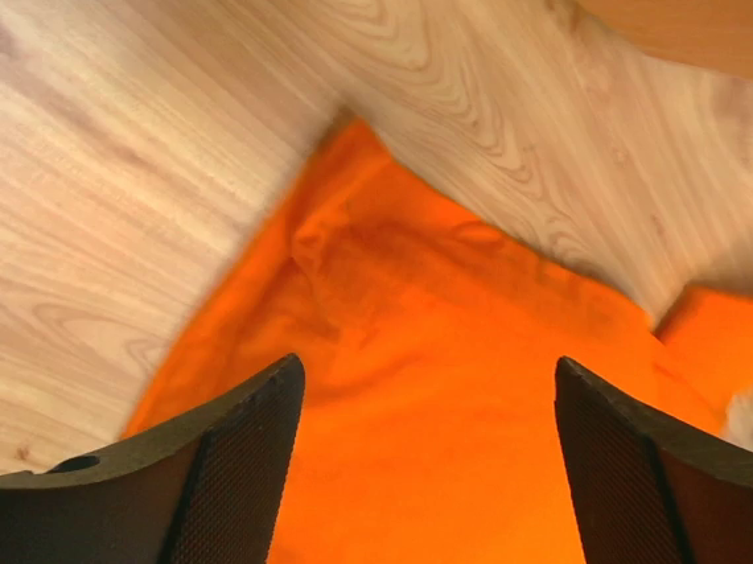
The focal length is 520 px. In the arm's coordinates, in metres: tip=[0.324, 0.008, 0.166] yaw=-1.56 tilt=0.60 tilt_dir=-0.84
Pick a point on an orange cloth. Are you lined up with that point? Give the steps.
Orange cloth: pixel (427, 324)
Where the gripper would land, going straight down: (300, 220)
Error right in the picture ~ 0.070 m
Error up in the picture ~ -0.077 m
Picture right, in the arm's axes = (cos(yaw), sin(yaw)) = (cos(-1.56), sin(-1.56)) = (0.011, -1.000)
Picture up, in the arm's axes = (-sin(yaw), cos(yaw)) = (1.000, 0.011)
Move = error right * picture right + error up * picture up = 0.070 * (0.011, -1.000) + (-0.077) * (1.000, 0.011) = (-0.076, -0.071) m
New position = tip + move = (0.324, 0.008) + (-0.076, -0.071) = (0.248, -0.063) m
Distance to move = sqrt((-0.076)**2 + (-0.071)**2) = 0.104 m
Lined up (within 0.02 m)? 0.104 >= 0.02, so no
